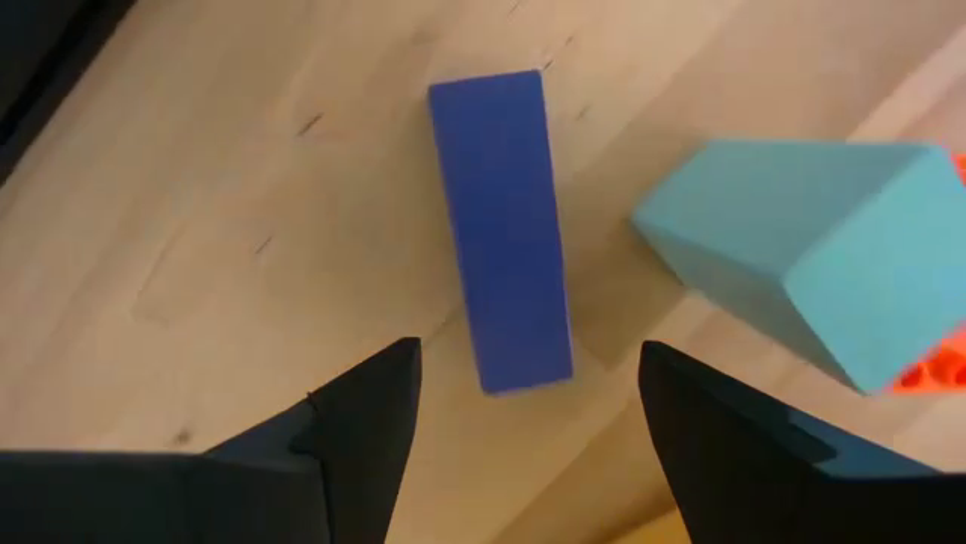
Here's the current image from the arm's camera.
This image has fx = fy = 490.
Looking through the camera, the teal block at <799, 259> is about 3 in away.
A grasp on the purple block at <501, 228> requires a jaw opening of about 1 in.
A ruler laid along the purple block at <501, 228> would read about 3 in.
